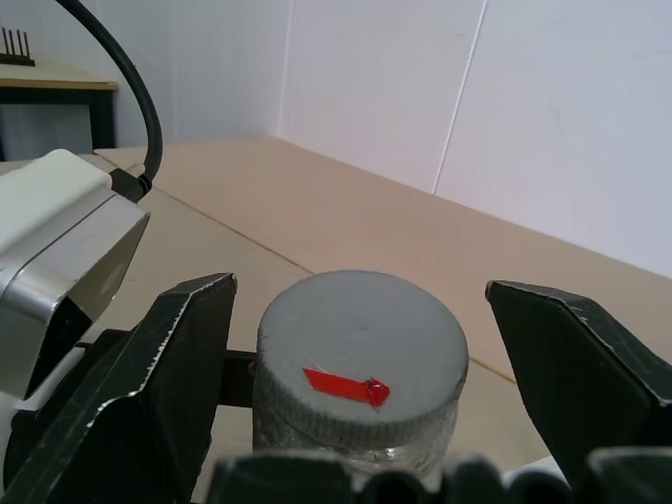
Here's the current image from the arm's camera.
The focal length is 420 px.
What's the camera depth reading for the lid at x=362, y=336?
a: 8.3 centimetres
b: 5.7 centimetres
a
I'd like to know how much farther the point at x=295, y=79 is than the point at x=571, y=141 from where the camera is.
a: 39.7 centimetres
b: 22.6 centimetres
b
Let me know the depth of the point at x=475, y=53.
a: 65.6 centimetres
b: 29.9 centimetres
a
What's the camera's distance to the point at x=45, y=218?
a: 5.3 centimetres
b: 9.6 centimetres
b
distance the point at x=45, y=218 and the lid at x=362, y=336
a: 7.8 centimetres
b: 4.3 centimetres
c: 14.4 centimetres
a
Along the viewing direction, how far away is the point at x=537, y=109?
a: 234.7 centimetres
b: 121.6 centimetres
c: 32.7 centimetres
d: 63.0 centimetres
d
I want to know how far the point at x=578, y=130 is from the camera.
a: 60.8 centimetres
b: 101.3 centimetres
a
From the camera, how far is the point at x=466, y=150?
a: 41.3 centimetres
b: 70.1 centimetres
b
